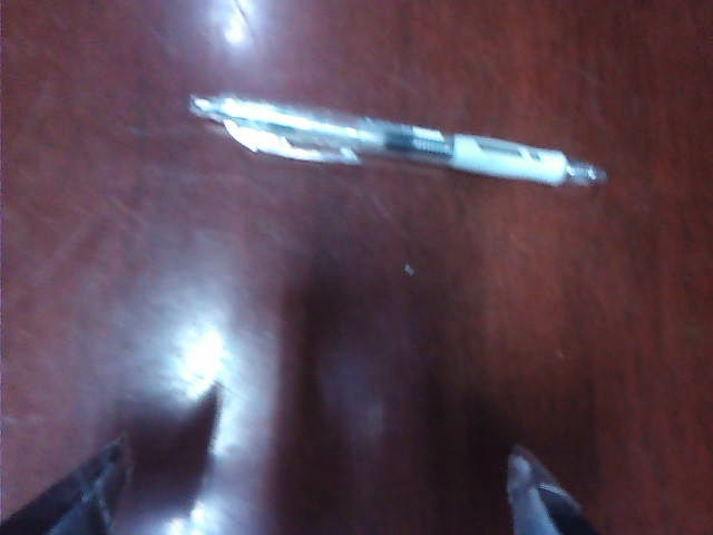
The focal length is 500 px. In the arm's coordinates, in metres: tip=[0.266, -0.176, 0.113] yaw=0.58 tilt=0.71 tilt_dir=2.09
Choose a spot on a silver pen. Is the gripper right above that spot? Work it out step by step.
Silver pen: at (310, 134)
Where the gripper would land: (323, 430)
Error right in the picture ~ -0.009 m
Error up in the picture ~ 0.096 m
Picture right, in the arm's axes = (cos(yaw), sin(yaw)) = (cos(0.58), sin(0.58)) = (0.836, 0.548)
Picture up, in the arm's axes = (-sin(yaw), cos(yaw)) = (-0.548, 0.836)
Move = error right * picture right + error up * picture up = -0.009 * (0.836, 0.548) + 0.096 * (-0.548, 0.836) = (-0.060, 0.075) m
Goal = tip + move = (0.266, -0.176) + (-0.060, 0.075) = (0.206, -0.101) m
Distance to move = sqrt((-0.060)**2 + 0.075**2) = 0.096 m
Lined up (within 0.02 m)? 0.096 >= 0.02, so no
